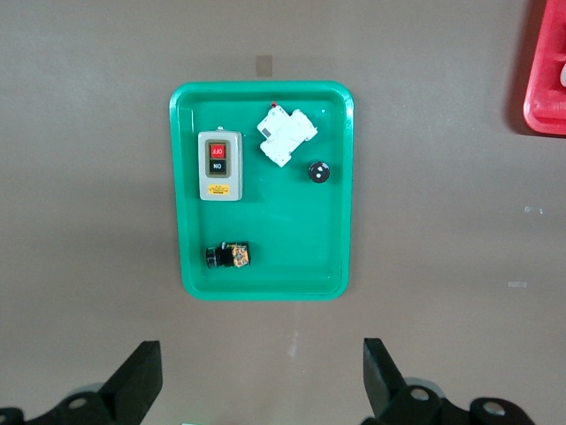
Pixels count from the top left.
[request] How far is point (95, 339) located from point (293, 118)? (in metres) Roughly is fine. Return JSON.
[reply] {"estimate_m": 0.51}
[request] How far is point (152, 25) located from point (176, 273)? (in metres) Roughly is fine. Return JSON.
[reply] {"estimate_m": 0.37}
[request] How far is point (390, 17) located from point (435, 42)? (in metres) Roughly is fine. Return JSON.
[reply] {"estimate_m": 0.07}
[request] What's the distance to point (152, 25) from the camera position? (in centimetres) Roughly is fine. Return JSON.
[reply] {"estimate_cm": 48}
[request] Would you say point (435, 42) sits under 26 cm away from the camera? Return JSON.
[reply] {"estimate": false}
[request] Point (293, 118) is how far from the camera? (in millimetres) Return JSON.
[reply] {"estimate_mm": 475}
